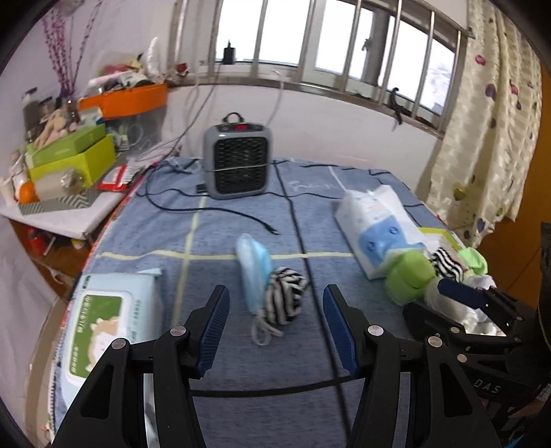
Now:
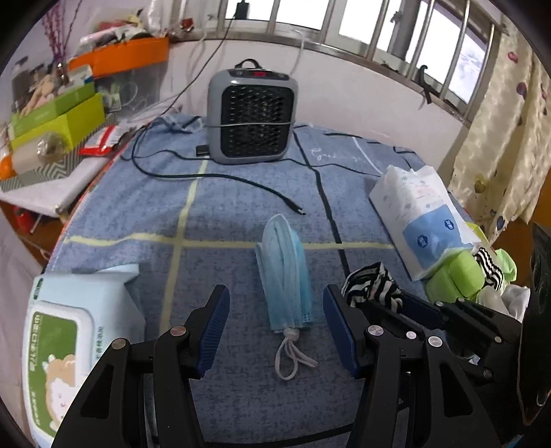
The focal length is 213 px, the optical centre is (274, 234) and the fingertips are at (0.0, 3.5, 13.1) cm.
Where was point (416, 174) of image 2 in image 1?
[372, 194]
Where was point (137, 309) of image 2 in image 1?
[160, 298]
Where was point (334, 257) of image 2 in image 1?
[300, 263]
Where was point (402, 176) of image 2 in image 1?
[357, 197]
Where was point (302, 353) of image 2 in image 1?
[272, 327]
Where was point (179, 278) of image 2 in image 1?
[187, 281]
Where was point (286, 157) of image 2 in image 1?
[267, 191]
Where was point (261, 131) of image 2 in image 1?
[245, 172]
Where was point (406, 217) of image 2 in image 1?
[358, 229]
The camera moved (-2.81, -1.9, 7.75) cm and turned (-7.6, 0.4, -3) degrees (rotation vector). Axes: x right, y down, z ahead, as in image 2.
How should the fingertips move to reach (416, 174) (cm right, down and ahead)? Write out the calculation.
Match in image 1: (372, 194)
Lens distortion: too large to triangulate
Depth ≈ 22.7 cm
Right of the camera ≈ 18.7 cm
Down from the camera ≈ -7.9 cm
Offset = (right, down, depth) − fingertips = (18.7, -7.9, 22.7) − (0.0, 3.5, 13.1) = (18.7, -11.4, 9.6) cm
Between the fingers? no
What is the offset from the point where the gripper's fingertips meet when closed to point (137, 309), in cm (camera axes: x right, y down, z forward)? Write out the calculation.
Match in image 1: (160, 298)
Lens distortion: too large to triangulate
Depth ≈ 11.3 cm
Right of the camera ≈ -9.1 cm
Down from the camera ≈ 5.0 cm
Offset = (right, down, depth) − fingertips = (-9.1, 5.0, 11.3) − (0.0, 3.5, 13.1) = (-9.1, 1.5, -1.8) cm
Between the fingers? no
